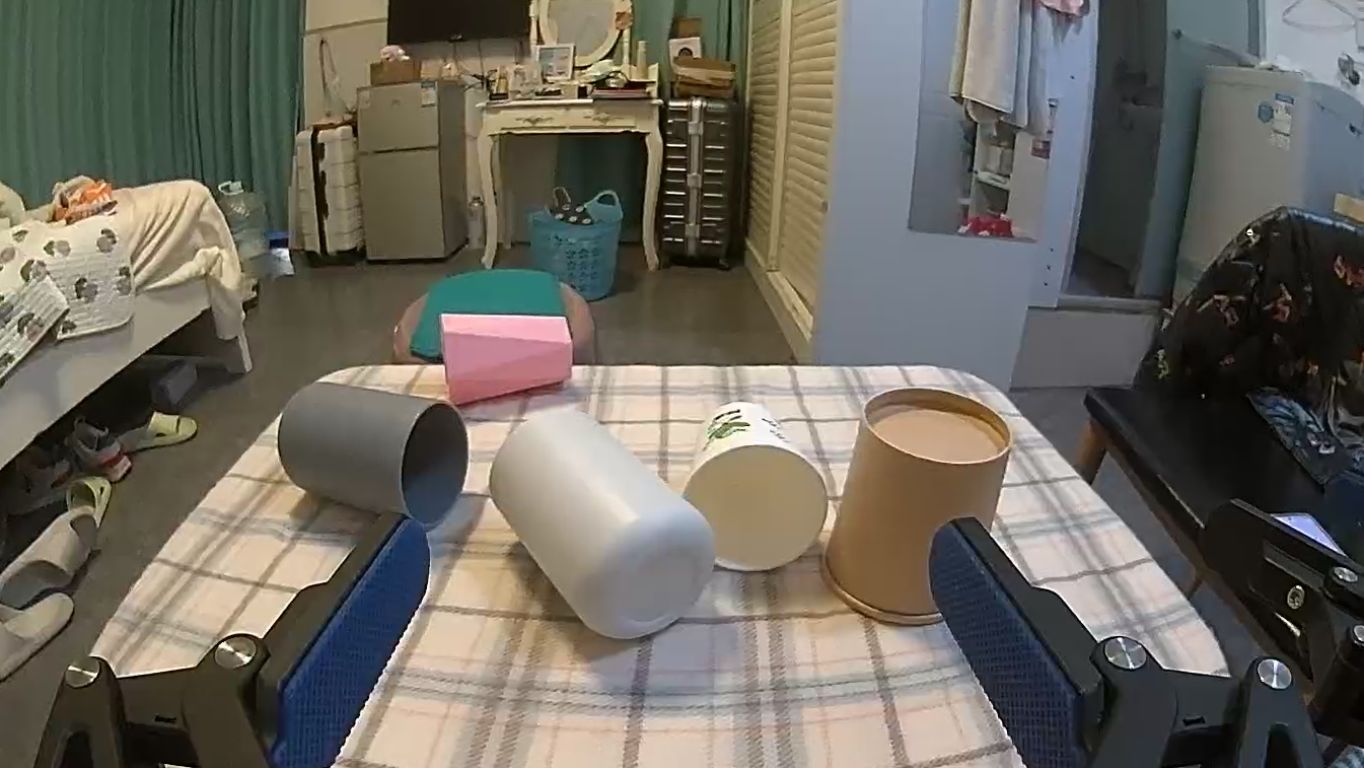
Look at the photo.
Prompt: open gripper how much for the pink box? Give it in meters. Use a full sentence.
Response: In reality, the pink box is 0.059 m wide.

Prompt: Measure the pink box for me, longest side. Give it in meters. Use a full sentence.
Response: The span of the pink box along its longest direction is 0.098 m.

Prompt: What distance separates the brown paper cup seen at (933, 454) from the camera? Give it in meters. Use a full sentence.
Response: The depth of the brown paper cup seen at (933, 454) is 0.256 m.

